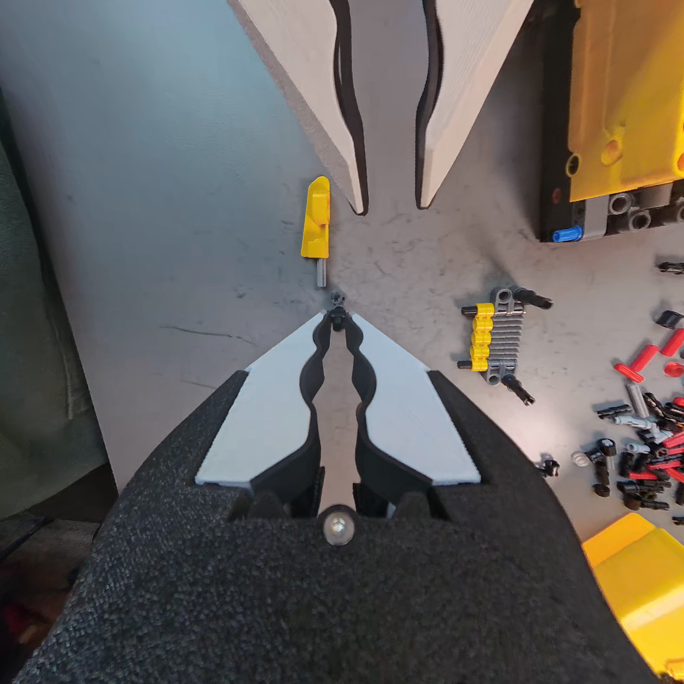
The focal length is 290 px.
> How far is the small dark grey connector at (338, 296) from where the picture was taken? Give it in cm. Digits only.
16.4
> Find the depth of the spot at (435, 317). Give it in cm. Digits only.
16.3
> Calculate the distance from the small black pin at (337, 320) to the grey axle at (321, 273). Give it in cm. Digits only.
2.7
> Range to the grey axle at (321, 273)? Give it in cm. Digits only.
15.4
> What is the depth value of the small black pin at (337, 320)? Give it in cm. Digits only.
15.3
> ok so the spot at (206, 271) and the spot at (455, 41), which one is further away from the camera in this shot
spot at (206, 271)
